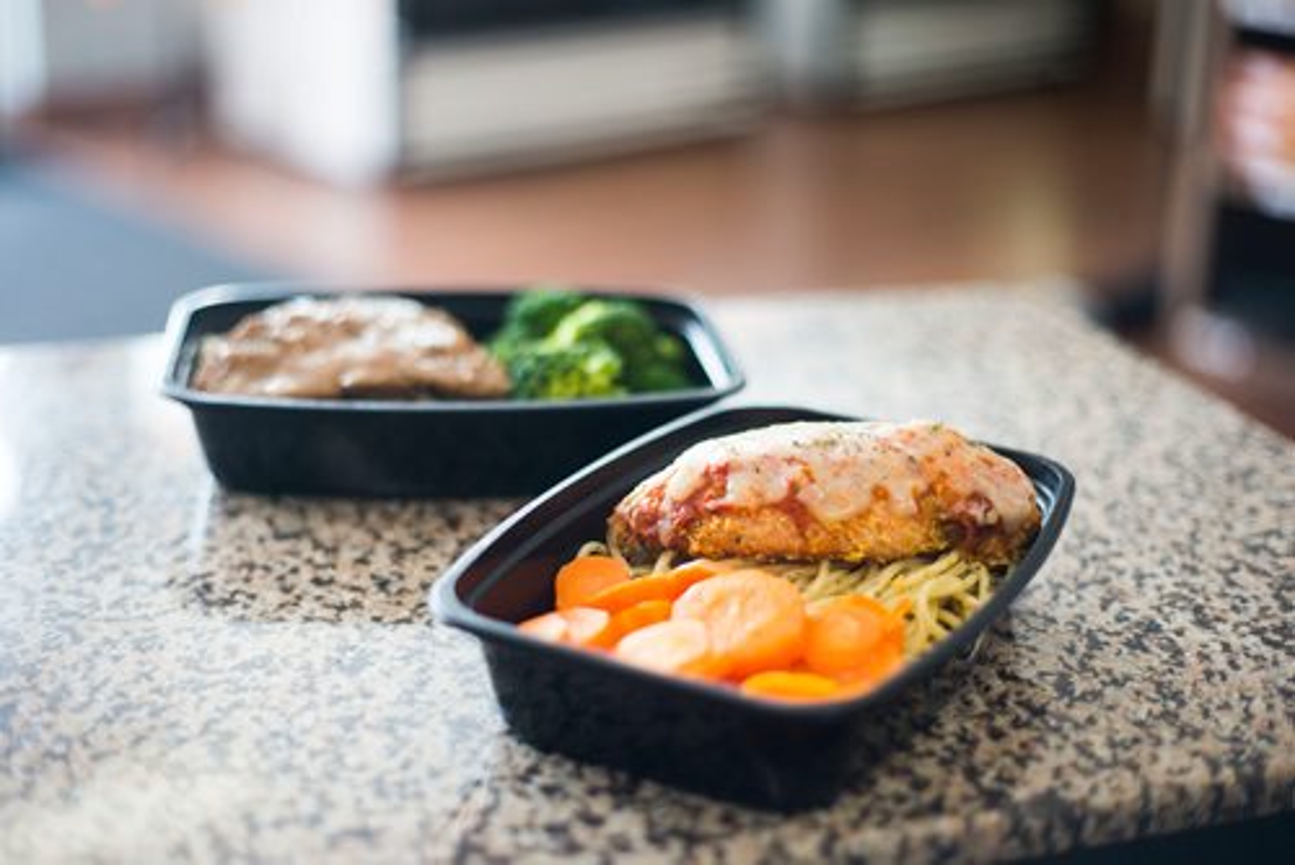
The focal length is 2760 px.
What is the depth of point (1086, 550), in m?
1.054
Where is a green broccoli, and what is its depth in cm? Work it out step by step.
Pixel: (584, 348)
Endpoints: (495, 335), (682, 361)
Apparent span = sqrt((682 - 495)**2 + (361 - 335)**2) = 189 px
Real span ~ 7.6 cm
Depth = focal length * real span / apparent span = 2760 * 7.6 / 189 = 111.0 cm
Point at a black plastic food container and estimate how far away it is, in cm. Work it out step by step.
Pixel: (666, 703)
Endpoints: (433, 609), (962, 656)
Apparent span = sqrt((962 - 433)**2 + (656 - 609)**2) = 531 px
Real span ~ 16.6 cm
Depth = focal length * real span / apparent span = 2760 * 16.6 / 531 = 86.3 cm
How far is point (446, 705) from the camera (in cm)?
92.0
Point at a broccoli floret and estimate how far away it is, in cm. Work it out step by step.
Pixel: (628, 343)
Endpoints: (576, 312), (687, 379)
Apparent span = sqrt((687 - 576)**2 + (379 - 312)**2) = 130 px
Real span ~ 5.3 cm
Depth = focal length * real span / apparent span = 2760 * 5.3 / 130 = 112.5 cm
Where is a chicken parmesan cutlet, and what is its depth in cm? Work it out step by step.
Pixel: (832, 495)
Endpoints: (615, 511), (1029, 490)
Apparent span = sqrt((1029 - 615)**2 + (511 - 490)**2) = 415 px
Real span ~ 14.3 cm
Depth = focal length * real span / apparent span = 2760 * 14.3 / 415 = 95.1 cm
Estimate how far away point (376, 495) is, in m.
1.082
